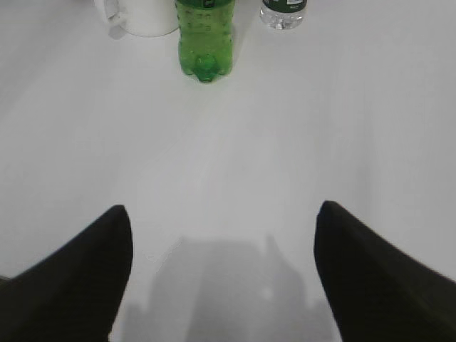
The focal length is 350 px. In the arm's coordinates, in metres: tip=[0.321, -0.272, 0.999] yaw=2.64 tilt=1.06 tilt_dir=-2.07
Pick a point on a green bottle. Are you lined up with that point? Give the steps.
Green bottle: at (204, 19)
Where the gripper would land, going straight down: (225, 328)
Gap right in the picture ~ -0.015 m
Gap up in the picture ~ 0.245 m
Picture right, in the arm's axes = (cos(yaw), sin(yaw)) = (cos(2.64), sin(2.64)) = (-0.877, 0.481)
Picture up, in the arm's axes = (-sin(yaw), cos(yaw)) = (-0.481, -0.877)
Move = gap right * picture right + gap up * picture up = -0.015 * (-0.877, 0.481) + 0.245 * (-0.481, -0.877) = (-0.105, -0.222) m
Target = tip + move = (0.321, -0.272) + (-0.105, -0.222) = (0.216, -0.494) m
Distance to move = sqrt((-0.105)**2 + (-0.222)**2) = 0.246 m
Lined up (within 0.02 m)? 0.246 >= 0.02, so no
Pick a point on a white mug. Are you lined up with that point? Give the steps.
White mug: at (144, 18)
Where the gripper would land, going straight down: (225, 328)
Gap right in the picture ~ -0.085 m
Gap up in the picture ~ 0.318 m
Picture right, in the arm's axes = (cos(yaw), sin(yaw)) = (cos(2.64), sin(2.64)) = (-0.877, 0.481)
Picture up, in the arm's axes = (-sin(yaw), cos(yaw)) = (-0.481, -0.877)
Move = gap right * picture right + gap up * picture up = -0.085 * (-0.877, 0.481) + 0.318 * (-0.481, -0.877) = (-0.078, -0.320) m
Target = tip + move = (0.321, -0.272) + (-0.078, -0.320) = (0.243, -0.592) m
Distance to move = sqrt((-0.078)**2 + (-0.320)**2) = 0.329 m
Lined up (within 0.02 m)? 0.329 >= 0.02, so no
